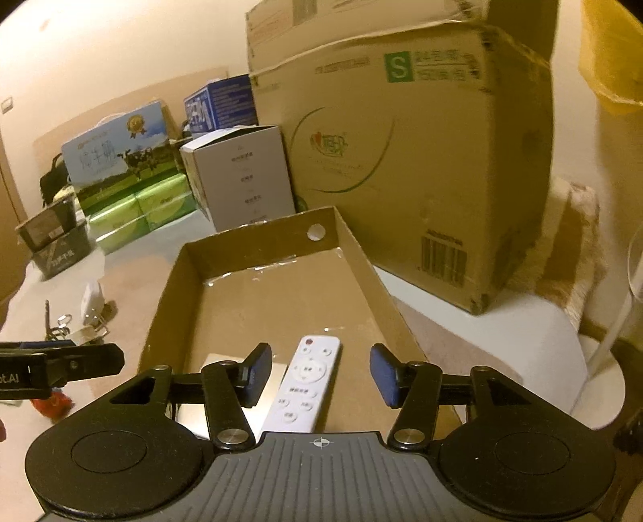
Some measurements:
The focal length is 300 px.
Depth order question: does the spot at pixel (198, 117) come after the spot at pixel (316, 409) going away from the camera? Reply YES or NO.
YES.
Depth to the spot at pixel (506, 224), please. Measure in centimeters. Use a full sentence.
The z-distance from the camera to the spot at pixel (506, 224) is 24.2 cm.
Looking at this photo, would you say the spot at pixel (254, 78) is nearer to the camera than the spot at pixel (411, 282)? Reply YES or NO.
NO.
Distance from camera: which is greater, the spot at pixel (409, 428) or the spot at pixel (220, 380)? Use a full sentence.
Between the spot at pixel (409, 428) and the spot at pixel (220, 380), the one lying at greater depth is the spot at pixel (220, 380).
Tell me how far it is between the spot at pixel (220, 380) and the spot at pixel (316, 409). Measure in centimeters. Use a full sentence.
The distance of the spot at pixel (220, 380) from the spot at pixel (316, 409) is about 14.7 cm.
